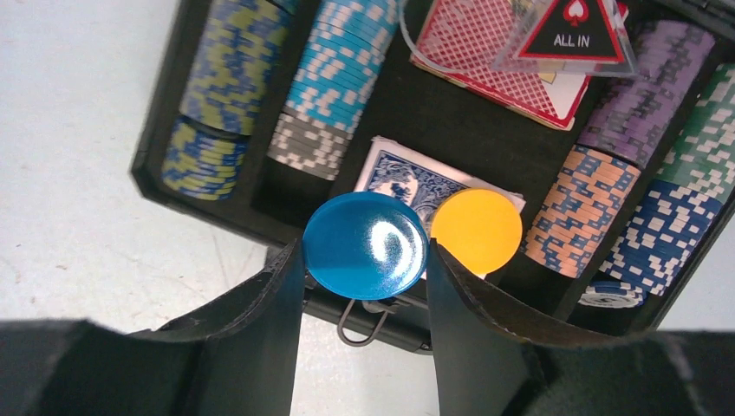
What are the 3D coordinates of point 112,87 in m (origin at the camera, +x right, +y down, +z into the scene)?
(-0.172, -0.081, 0.247)

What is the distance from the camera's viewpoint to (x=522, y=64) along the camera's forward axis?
0.603 feet

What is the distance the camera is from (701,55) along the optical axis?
18.3 cm

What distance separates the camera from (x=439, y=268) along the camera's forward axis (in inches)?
4.53

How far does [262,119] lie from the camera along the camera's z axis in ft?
0.666

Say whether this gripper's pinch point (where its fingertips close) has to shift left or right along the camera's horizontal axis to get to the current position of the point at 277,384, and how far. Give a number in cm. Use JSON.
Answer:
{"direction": "left", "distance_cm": 2.1}

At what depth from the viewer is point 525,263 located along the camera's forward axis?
22.9 centimetres

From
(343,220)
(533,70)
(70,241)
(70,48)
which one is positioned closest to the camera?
(343,220)

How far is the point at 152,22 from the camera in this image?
23.8cm

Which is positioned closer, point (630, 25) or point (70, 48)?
point (630, 25)

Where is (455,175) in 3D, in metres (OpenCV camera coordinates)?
(0.046, -0.018, 0.203)

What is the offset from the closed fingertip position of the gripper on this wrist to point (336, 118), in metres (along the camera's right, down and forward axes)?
(-0.015, -0.062, 0.038)

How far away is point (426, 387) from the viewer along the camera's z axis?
305mm

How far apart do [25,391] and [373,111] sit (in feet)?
0.611

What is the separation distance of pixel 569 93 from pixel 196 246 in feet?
0.854

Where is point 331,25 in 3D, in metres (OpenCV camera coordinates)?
(-0.019, -0.087, 0.178)

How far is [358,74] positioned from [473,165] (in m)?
0.080

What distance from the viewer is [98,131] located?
9.98 inches

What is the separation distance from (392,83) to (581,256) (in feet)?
0.458

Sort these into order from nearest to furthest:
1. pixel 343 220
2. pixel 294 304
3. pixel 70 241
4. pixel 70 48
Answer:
pixel 294 304 → pixel 343 220 → pixel 70 48 → pixel 70 241

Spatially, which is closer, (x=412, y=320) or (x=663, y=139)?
(x=663, y=139)

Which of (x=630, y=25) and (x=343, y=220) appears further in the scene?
(x=630, y=25)

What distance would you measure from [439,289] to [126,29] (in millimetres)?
260

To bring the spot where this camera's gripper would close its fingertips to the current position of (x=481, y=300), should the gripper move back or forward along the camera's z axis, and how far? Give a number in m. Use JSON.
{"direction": "back", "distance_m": 0.061}

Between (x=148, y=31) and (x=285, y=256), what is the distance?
20.9cm

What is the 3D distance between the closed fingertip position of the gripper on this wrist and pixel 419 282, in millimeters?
88

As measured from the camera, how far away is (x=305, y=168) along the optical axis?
0.633 feet
